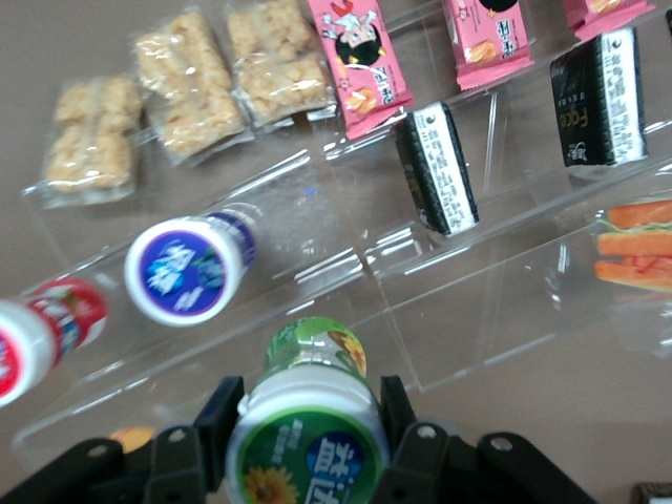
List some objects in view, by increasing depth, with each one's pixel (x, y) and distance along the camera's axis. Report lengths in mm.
- blue white bottle: [183, 271], 204 mm
- packaged sandwich: [635, 250], 212 mm
- red white bottle: [38, 328], 217 mm
- black snack package: [428, 146], 228 mm
- black snack package: [597, 98], 230 mm
- pink snack package: [490, 40], 294 mm
- pink snack package: [368, 76], 294 mm
- packaged sandwich: [92, 154], 304 mm
- packaged sandwich: [279, 69], 307 mm
- packaged sandwich: [193, 106], 313 mm
- clear plastic tray: [344, 240], 375 mm

